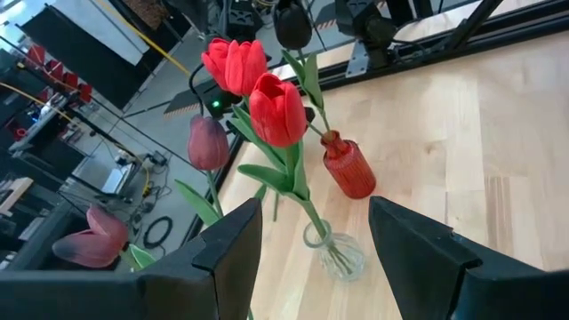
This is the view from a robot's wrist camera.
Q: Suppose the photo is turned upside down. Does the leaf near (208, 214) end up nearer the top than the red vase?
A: Yes.
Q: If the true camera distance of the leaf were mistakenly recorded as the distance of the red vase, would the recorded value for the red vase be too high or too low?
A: Too low.
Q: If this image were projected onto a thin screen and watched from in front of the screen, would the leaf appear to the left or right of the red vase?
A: Left.
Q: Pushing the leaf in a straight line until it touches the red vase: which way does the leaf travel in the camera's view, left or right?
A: Right.
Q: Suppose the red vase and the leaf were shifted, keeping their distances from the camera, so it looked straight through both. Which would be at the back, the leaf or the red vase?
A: The red vase.
